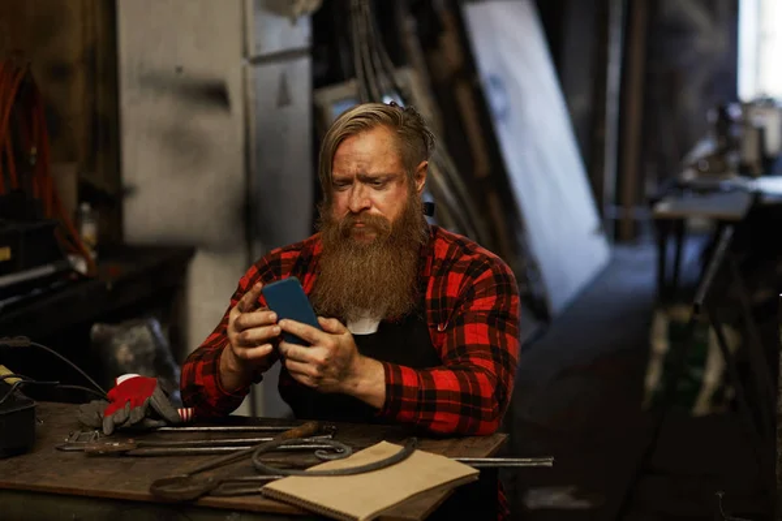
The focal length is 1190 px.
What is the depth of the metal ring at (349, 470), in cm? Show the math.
Endpoints: (251, 455), (413, 453)
Real size ≈ 31.7 cm
Size in the image = sqrt((413 - 251)^2 + (455 - 453)^2) = 162 px
Distance from the camera = focal length * real size / size in the image = 1190 * 31.7 / 162 = 232.9 cm
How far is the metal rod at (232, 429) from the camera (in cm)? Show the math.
Endpoints: (155, 428), (291, 428)
Real size ≈ 30.5 cm
Size in the image = 291 - 155 = 136 px
Distance from the camera = focal length * real size / size in the image = 1190 * 30.5 / 136 = 266.9 cm
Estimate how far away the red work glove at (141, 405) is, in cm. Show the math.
Endpoints: (84, 425), (191, 408)
Real size ≈ 24.3 cm
Size in the image = sqrt((191 - 84)^2 + (425 - 408)^2) = 108 px
Distance from the camera = focal length * real size / size in the image = 1190 * 24.3 / 108 = 267.8 cm
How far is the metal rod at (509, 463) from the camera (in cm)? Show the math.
Endpoints: (460, 463), (554, 461)
Real size ≈ 19.0 cm
Size in the image = sqrt((554 - 460)^2 + (463 - 461)^2) = 94 px
Distance from the camera = focal length * real size / size in the image = 1190 * 19.0 / 94 = 240.5 cm
